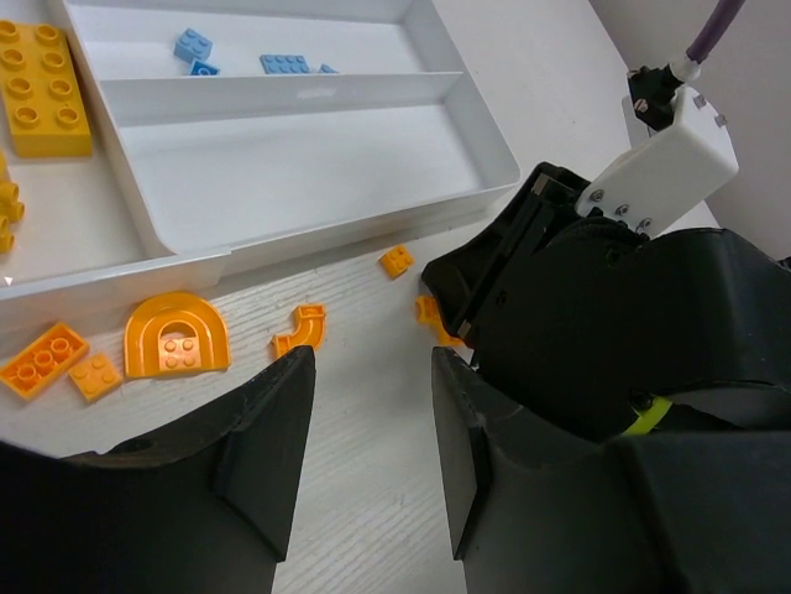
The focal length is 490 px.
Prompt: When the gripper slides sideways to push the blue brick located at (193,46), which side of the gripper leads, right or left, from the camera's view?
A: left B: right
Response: A

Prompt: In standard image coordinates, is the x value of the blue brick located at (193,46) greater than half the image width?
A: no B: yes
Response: A

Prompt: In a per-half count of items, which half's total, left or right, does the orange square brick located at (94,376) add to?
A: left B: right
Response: A

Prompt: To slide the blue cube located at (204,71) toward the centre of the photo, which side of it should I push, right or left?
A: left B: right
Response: A

